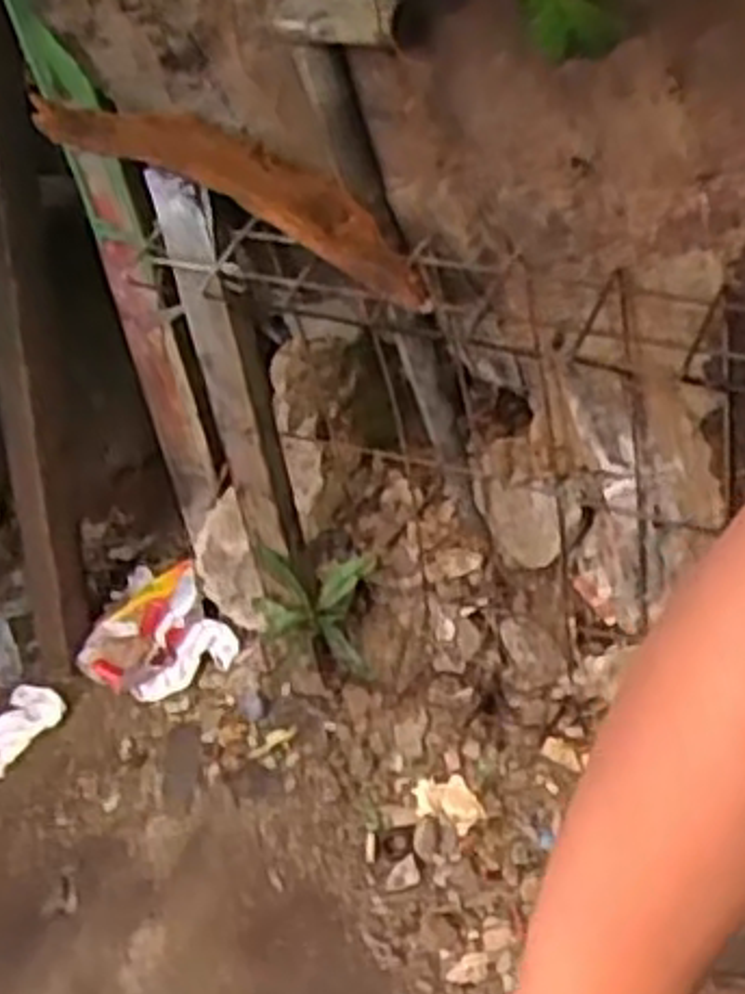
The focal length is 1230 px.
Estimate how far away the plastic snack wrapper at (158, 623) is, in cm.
161.6
